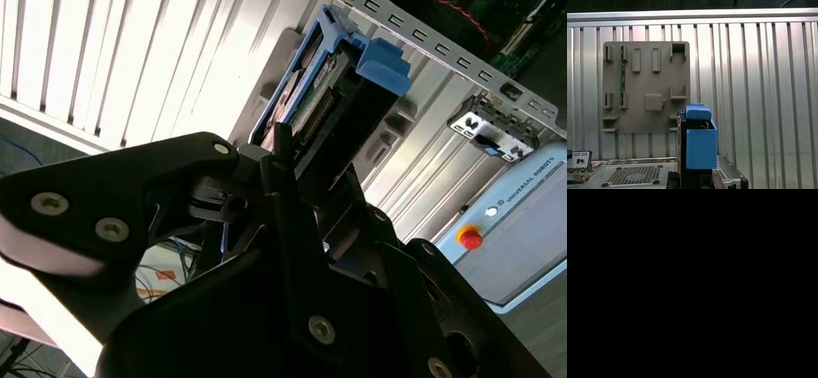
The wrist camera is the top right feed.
Which is the closer of the two, the spot at pixel x=718, y=4 or the spot at pixel x=740, y=88?
spot at pixel x=740, y=88
Which is the closer of the two, the spot at pixel x=679, y=172 or the spot at pixel x=718, y=65?
spot at pixel x=679, y=172
What is the depth value of the holder block at x=646, y=87, in cm? Just the number.
47.2
What's the depth to the spot at pixel x=804, y=129, in cm? Just the number.
51.1
